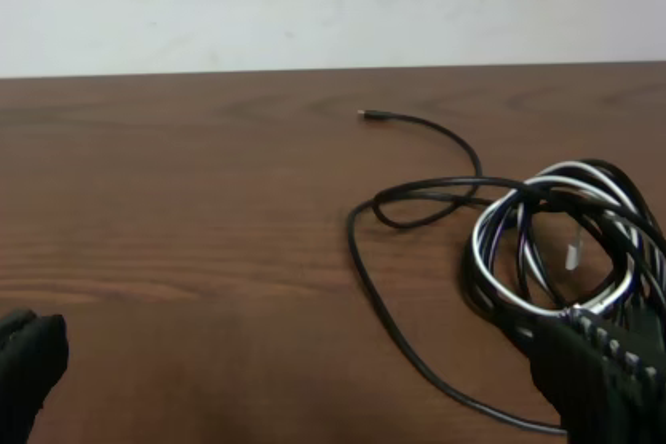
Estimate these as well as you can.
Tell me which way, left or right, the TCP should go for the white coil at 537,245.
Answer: Right
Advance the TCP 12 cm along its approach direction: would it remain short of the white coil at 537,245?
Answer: Yes
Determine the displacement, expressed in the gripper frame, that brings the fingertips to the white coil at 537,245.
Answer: 16.2 cm right; 13.8 cm down; 22.2 cm forward
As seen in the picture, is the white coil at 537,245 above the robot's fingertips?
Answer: Yes
